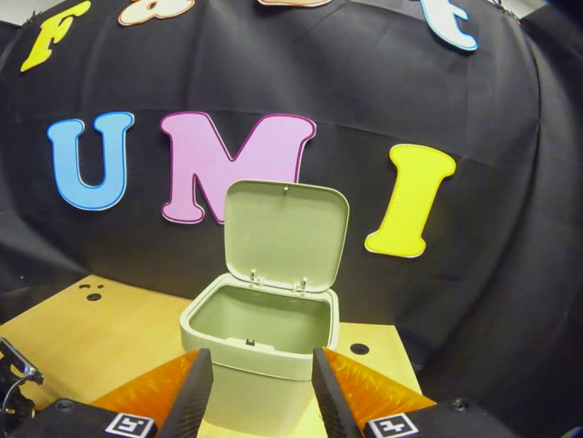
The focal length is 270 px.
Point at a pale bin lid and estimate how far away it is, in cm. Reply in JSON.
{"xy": [284, 216], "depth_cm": 41.1}
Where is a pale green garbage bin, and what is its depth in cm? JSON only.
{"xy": [261, 316], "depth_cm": 50.8}
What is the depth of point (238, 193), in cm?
41.3
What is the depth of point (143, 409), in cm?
7.9
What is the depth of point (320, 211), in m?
0.391
